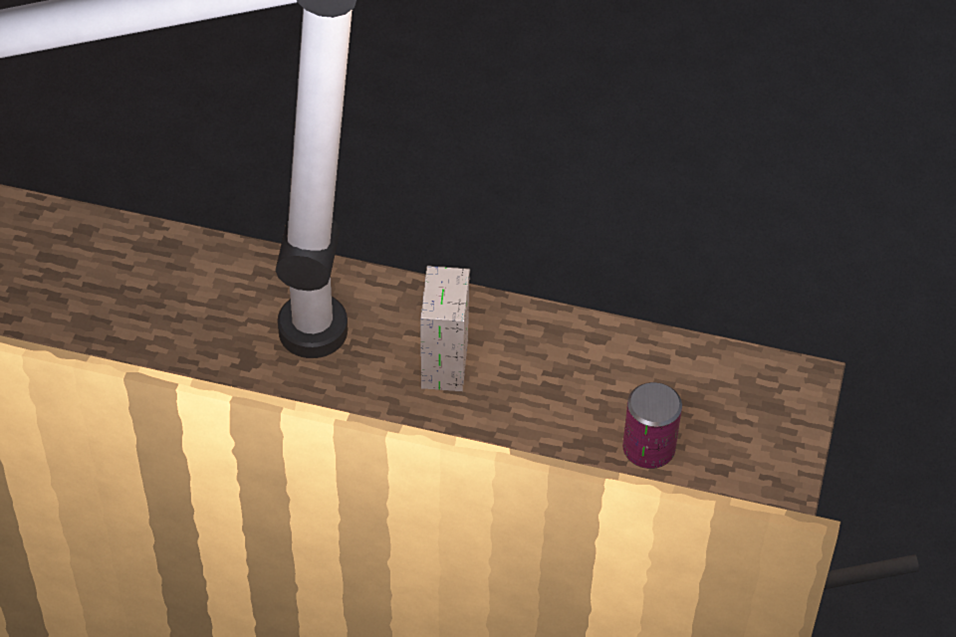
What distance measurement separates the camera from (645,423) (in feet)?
10.002

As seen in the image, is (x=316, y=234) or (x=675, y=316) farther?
(x=675, y=316)

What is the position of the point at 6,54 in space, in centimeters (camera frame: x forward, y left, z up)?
(284.4, 59.3, 33.2)

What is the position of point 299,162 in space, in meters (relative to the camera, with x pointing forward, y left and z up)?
(2.944, 0.233, 0.203)

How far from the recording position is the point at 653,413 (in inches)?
120.28

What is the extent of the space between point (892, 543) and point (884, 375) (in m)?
0.351

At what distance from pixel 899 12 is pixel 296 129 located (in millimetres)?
2018

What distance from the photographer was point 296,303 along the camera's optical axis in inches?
125.14

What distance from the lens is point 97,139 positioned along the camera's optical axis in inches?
170.06

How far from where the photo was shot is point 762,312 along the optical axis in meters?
4.090

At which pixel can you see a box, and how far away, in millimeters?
(444, 328), 3096 millimeters

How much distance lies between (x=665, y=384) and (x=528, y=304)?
30.6 cm

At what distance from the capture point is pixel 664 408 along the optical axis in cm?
306.0

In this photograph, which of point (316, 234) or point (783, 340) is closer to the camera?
point (316, 234)

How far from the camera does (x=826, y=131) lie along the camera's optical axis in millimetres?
4364

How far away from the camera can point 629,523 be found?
243.9 centimetres

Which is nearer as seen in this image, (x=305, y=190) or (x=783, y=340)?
(x=305, y=190)

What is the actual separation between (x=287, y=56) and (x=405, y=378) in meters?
1.409
